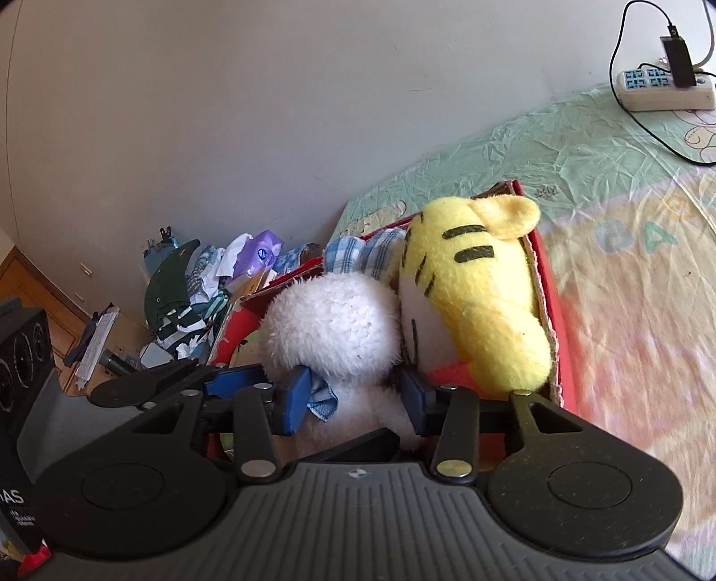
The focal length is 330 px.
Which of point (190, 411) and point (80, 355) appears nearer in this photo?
point (190, 411)

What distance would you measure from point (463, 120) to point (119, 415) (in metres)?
0.62

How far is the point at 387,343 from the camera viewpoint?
0.479 feet

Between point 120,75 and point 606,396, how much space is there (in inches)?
39.76

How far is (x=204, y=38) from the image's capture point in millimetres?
458

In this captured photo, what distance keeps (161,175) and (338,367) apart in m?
0.88

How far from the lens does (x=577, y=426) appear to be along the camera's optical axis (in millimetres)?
64

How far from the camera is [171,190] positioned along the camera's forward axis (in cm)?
79.2

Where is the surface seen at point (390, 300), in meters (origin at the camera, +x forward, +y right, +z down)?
(0.160, 0.015, 0.005)

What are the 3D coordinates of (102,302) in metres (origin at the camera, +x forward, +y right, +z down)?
(1.544, -1.518, 0.071)

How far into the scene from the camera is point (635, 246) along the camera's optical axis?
22.4 centimetres

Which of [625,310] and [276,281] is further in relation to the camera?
[276,281]

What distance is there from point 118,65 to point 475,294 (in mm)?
895

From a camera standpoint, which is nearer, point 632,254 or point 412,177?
point 632,254

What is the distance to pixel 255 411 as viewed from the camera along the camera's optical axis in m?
0.08

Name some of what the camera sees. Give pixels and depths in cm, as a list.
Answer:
- box (548, 313): 12.2 cm
- tiger (483, 295): 11.6 cm

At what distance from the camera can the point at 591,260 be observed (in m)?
0.25

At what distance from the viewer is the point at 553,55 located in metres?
0.38
